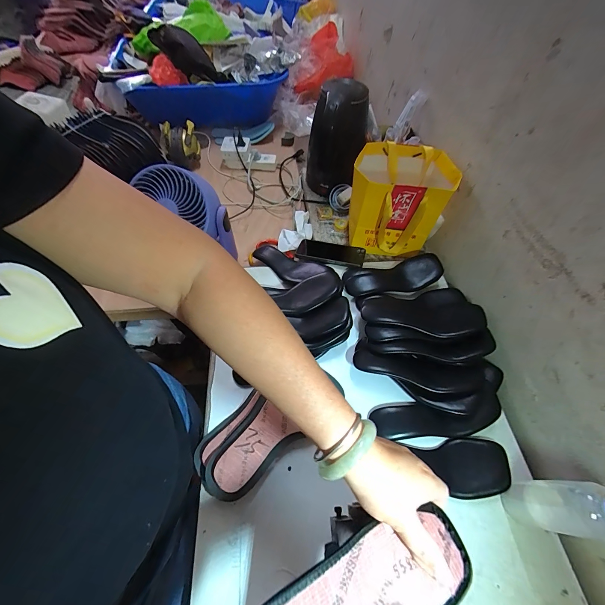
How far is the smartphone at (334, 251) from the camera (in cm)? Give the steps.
Edges: (297, 248), (364, 258)
Real span parallel to the image plane ≈ 16.6 cm
Span in pixels = √((364 − 297)² + (258 − 248)²) = 68 px
Focal length ≈ 290 px
Depth = focal length × real span / span in pixels = 290 × 16.6 / 68 = 70.8 cm
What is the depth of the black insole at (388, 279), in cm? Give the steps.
Edges: (344, 288), (443, 268)
Real span parallel to the image plane ≈ 22.2 cm
Span in pixels = √((443 − 344)² + (288 − 268)²) = 101 px
Depth = focal length × real span / span in pixels = 290 × 22.2 / 101 = 63.7 cm
